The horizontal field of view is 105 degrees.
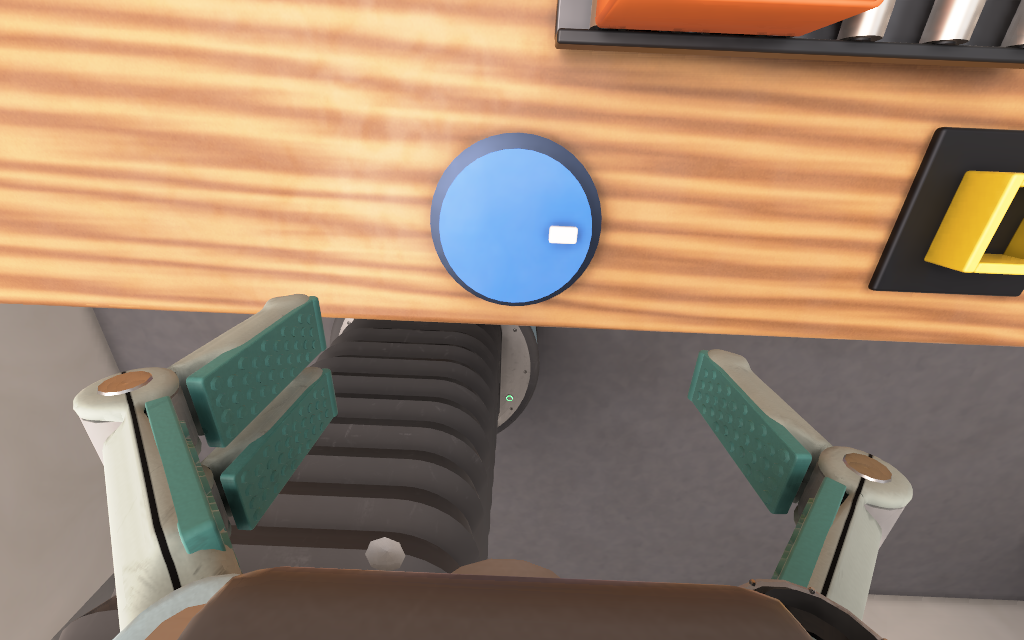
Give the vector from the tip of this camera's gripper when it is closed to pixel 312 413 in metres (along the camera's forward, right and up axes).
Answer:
(-0.009, -0.062, -0.014)

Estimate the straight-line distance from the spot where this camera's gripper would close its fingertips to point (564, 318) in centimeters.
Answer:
21.6

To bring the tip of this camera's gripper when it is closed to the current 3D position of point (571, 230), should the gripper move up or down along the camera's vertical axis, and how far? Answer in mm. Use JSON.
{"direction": "up", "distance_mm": 78}

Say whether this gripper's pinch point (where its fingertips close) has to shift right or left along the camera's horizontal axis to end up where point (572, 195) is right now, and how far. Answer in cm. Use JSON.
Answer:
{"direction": "right", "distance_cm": 4.2}

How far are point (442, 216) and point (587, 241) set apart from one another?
0.11m

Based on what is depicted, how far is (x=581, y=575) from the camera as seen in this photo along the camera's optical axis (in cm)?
162.0

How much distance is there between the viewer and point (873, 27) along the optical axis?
0.23 metres

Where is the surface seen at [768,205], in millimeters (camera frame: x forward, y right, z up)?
(301, 195, 87)

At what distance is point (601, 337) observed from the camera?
1.17 meters

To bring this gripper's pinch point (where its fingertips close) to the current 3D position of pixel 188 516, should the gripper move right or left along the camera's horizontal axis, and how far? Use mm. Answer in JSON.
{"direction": "left", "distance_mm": 41}

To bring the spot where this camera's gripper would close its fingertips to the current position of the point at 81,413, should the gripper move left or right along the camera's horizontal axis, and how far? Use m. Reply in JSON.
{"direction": "left", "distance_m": 0.075}

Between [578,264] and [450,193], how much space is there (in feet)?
0.34

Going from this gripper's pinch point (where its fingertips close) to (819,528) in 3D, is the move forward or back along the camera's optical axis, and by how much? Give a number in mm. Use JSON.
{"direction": "back", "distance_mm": 64}

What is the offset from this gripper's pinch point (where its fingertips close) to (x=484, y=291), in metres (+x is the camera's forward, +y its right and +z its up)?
(0.173, -0.021, 0.037)

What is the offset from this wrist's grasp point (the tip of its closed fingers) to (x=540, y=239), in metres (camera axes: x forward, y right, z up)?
(0.156, 0.021, 0.073)

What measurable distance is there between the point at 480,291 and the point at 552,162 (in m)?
0.11

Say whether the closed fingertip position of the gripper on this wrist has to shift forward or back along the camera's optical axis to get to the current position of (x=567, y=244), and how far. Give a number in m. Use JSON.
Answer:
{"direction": "forward", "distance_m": 0.157}

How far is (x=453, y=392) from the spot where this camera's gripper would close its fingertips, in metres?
0.43

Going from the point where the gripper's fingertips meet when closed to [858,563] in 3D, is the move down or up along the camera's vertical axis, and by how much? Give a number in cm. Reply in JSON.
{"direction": "down", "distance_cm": 2.6}

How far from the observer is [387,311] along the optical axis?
1.124 feet
